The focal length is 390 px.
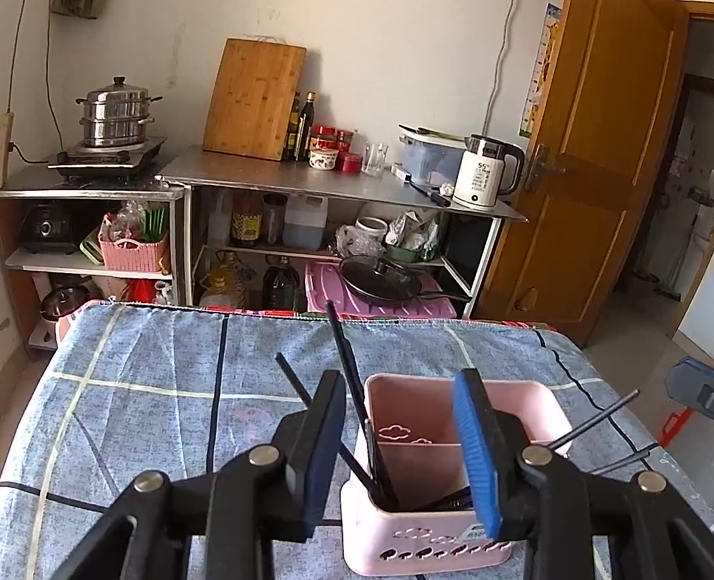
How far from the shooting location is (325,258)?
4.878 ft

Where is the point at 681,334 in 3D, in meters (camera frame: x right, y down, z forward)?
(2.381, 0.351, 2.160)

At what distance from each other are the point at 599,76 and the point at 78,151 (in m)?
1.841

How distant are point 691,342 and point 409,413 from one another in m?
2.983

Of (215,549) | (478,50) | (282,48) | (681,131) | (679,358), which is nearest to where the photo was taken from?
(215,549)

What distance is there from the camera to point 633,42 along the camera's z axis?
106.3 centimetres

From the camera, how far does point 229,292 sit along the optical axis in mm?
1451

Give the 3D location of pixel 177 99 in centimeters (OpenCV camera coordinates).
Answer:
(-70.2, -71.2, 125.9)

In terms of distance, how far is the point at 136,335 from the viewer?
1.437ft

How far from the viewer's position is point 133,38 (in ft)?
3.557

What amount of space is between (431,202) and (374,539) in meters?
1.103

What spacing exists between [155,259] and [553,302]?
5.369 feet

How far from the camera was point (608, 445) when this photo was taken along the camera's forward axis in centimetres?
39.7

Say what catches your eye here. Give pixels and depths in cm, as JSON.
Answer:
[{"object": "bamboo cutting board", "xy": [257, 96], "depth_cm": 127.1}, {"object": "blue-grey checked tablecloth", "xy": [148, 415], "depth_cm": 34.8}]

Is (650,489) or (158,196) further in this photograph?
(158,196)

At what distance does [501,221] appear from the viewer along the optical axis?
128.0cm

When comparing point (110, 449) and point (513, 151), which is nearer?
point (110, 449)

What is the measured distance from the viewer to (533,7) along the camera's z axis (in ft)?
4.183
